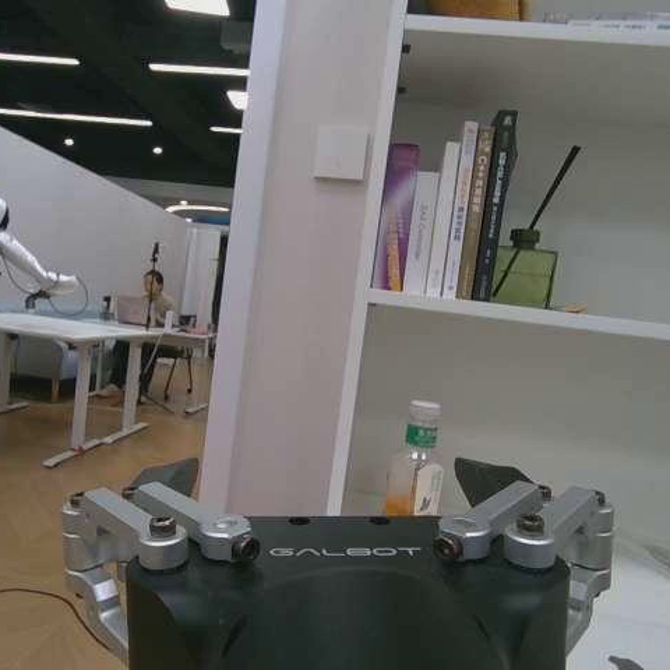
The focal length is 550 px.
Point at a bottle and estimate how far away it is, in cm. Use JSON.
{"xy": [416, 471], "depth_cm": 71.3}
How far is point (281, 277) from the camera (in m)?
0.98
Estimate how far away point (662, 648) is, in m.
0.56
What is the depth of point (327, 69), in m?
0.95
